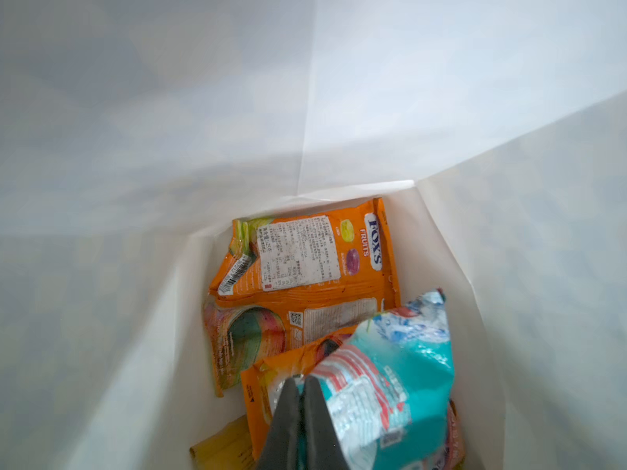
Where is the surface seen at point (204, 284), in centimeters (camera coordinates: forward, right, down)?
(19.8, -8.4, 3.5)

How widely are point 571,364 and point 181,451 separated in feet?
0.681

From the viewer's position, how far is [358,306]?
208mm

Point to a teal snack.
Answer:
[388, 367]

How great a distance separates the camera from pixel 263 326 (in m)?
0.206

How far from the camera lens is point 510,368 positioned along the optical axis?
0.157m

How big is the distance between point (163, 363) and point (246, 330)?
67 mm

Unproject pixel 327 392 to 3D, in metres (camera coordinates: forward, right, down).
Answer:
(0.100, 0.005, 0.056)

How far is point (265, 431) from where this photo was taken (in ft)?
0.573

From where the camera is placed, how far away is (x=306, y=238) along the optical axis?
20.1cm

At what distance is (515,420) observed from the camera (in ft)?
0.542

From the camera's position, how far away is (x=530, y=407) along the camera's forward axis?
153 mm

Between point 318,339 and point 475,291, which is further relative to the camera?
point 318,339

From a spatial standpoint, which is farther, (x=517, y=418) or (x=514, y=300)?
(x=517, y=418)

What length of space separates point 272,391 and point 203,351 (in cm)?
5.9

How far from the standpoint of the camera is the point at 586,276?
0.097 meters

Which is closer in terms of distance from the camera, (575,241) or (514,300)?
(575,241)

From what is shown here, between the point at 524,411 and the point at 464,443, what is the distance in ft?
0.208

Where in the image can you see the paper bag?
(92, 284)
